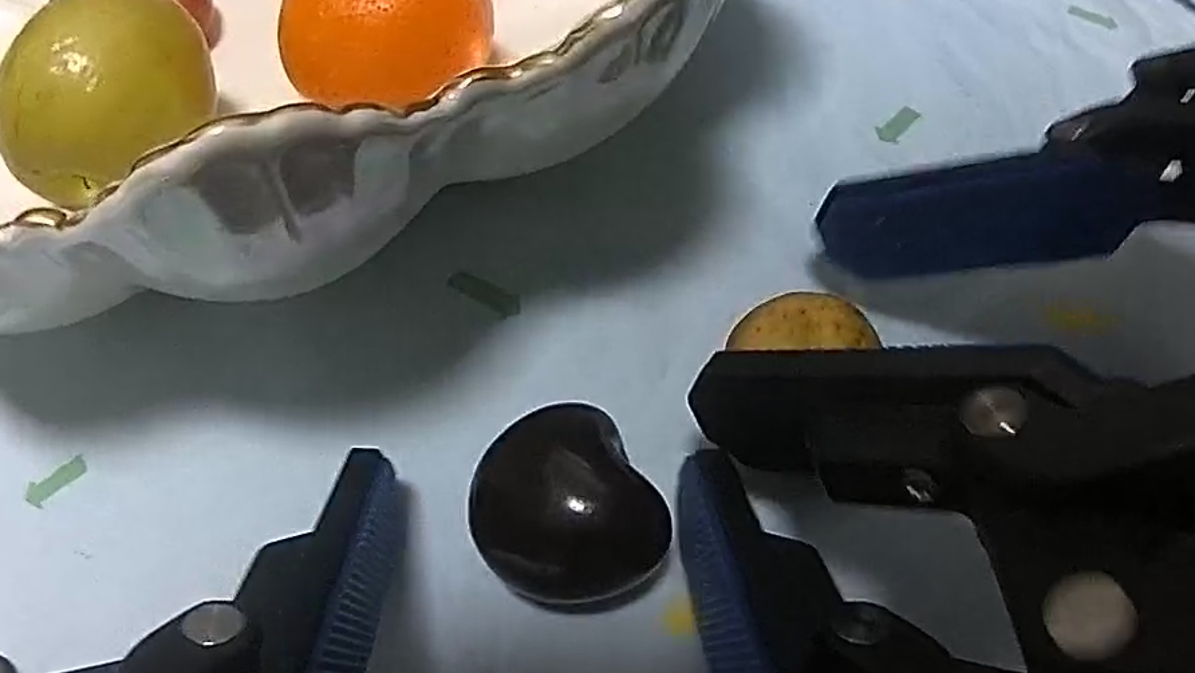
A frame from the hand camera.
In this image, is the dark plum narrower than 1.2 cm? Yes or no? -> no
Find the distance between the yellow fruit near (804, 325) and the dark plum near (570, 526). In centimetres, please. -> The distance is about 4.7 cm.
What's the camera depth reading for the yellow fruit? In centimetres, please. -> Its depth is about 12.0 cm.
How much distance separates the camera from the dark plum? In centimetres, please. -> Around 10.5 cm.
